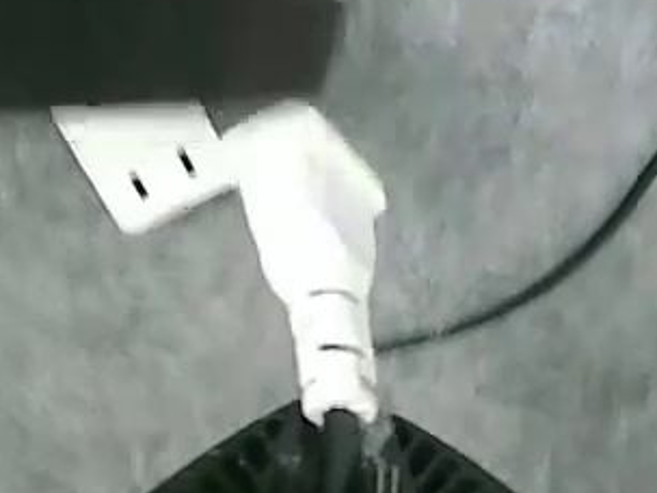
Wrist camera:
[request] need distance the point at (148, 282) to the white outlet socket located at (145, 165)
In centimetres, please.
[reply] Around 3.7 centimetres, point to point.
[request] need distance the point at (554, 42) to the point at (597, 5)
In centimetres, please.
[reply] Around 1.5 centimetres, point to point.
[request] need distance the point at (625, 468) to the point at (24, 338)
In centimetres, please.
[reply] Around 17.3 centimetres, point to point.
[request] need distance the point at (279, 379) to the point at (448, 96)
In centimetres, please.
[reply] Around 8.7 centimetres, point to point.
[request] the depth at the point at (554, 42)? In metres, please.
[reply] It's 0.256 metres away.
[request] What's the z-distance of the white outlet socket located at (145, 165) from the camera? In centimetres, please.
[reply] It's 22.7 centimetres away.
